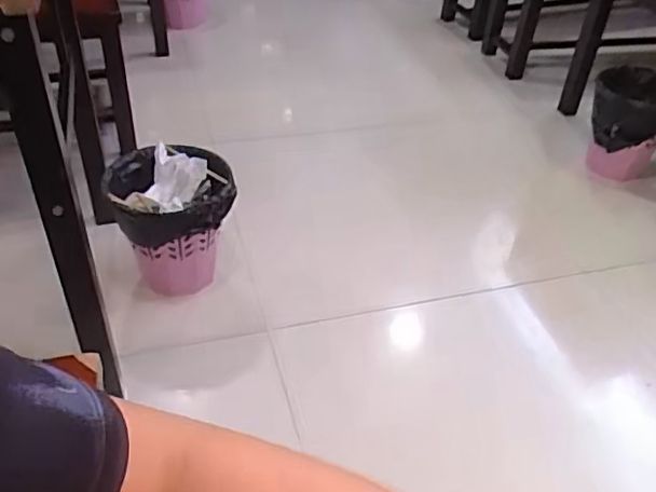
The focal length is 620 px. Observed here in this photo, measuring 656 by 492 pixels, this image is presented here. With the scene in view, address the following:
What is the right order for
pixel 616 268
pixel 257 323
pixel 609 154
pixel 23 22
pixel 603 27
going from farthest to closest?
pixel 603 27
pixel 609 154
pixel 616 268
pixel 257 323
pixel 23 22

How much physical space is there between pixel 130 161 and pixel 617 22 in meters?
2.112

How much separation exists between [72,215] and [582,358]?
1.340 meters

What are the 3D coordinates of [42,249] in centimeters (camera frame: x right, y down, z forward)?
(-73.2, 1.0, 159.7)

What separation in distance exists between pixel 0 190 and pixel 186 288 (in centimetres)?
57.5

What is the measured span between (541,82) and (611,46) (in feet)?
0.957

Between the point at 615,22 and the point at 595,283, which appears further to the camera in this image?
the point at 615,22

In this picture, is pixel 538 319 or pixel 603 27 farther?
pixel 603 27

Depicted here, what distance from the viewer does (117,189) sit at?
143.8 centimetres

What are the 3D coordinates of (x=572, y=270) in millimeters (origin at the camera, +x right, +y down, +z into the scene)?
(634, 63, 1614)

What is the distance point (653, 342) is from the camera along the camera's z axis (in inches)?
64.13

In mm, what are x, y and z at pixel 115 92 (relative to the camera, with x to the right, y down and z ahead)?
(-700, -508, 2054)

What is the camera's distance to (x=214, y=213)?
1333mm

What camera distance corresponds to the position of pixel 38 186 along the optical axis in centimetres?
92.4

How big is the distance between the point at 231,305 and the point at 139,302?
0.768ft

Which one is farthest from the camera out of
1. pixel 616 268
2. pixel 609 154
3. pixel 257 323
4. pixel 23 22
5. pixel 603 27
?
pixel 603 27

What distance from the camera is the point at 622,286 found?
160.1 centimetres

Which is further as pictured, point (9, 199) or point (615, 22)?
point (615, 22)

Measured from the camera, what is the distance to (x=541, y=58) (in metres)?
2.633

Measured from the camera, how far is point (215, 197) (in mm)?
1318

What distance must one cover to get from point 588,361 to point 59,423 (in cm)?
165.7

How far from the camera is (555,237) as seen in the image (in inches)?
71.21

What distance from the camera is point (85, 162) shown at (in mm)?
1702
